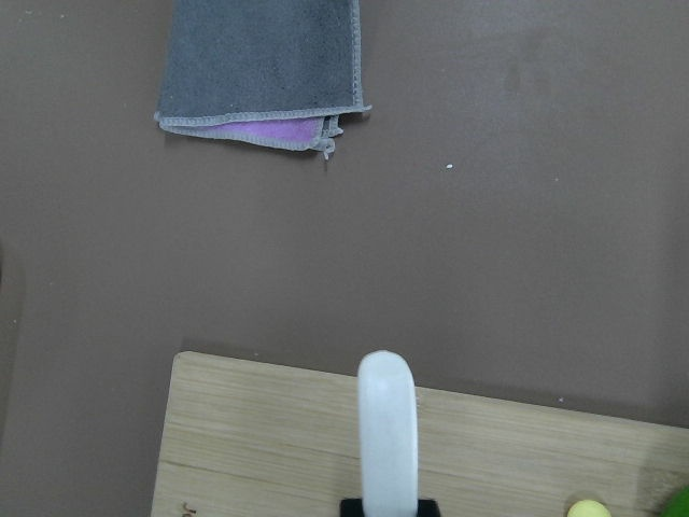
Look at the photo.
What's nearer the camera in this picture, pixel [539, 321] or pixel [54, 288]?
Answer: Pixel [539, 321].
What's nearer the camera in this picture, pixel [507, 494] or pixel [30, 458]?
Answer: Pixel [507, 494].
Please tell me the depth of pixel [528, 243] as seen from the camera.
Answer: 293 mm.
Camera distance of pixel [501, 240]?
Answer: 295 mm.
Is pixel [521, 431] out past 400 mm from the camera? Write 1 for yes and 0 for no.
Answer: 0
